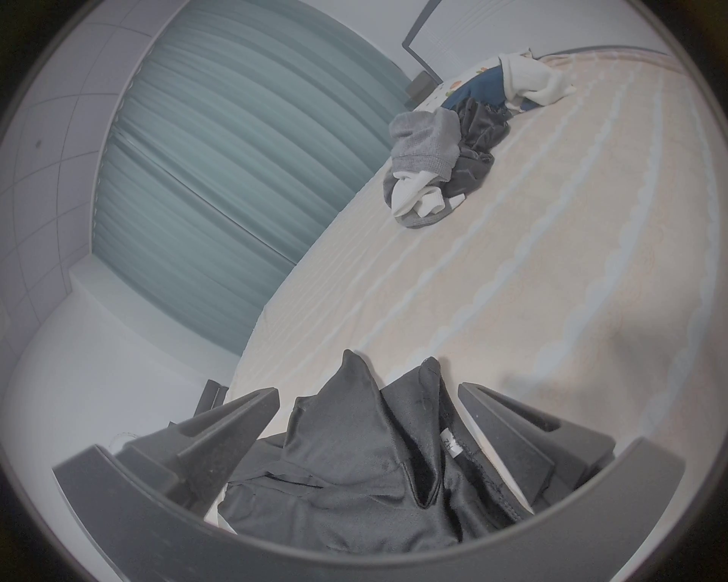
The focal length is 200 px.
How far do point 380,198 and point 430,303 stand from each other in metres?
0.51

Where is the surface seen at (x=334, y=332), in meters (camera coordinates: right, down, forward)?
(-0.048, 0.072, 0.332)

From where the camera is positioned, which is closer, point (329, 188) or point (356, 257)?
point (356, 257)

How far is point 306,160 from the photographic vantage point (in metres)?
1.21

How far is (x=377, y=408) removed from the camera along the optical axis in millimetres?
163

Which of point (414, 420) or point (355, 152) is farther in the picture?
point (355, 152)

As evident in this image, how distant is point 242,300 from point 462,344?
211.0cm

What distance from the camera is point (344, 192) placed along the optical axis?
1.37m

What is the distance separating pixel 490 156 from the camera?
244mm

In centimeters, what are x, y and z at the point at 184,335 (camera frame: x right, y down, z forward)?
(-216.2, 53.4, 182.8)

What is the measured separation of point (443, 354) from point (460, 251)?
0.397 feet

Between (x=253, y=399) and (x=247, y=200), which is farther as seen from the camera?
(x=247, y=200)

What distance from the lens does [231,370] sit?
2.06 meters

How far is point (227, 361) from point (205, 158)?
2.22m

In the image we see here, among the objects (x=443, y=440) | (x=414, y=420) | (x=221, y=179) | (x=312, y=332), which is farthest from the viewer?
(x=221, y=179)

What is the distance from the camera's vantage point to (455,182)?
24.4 centimetres

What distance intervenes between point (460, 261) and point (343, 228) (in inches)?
24.63

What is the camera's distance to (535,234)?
140mm

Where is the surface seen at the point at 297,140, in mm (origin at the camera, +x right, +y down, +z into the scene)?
(-462, -1055, 1127)

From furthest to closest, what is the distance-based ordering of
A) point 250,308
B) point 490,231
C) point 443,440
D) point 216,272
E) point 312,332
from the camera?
point 250,308, point 216,272, point 312,332, point 490,231, point 443,440

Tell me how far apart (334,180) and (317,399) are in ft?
4.74

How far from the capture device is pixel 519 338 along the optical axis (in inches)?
4.55

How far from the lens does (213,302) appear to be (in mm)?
1764
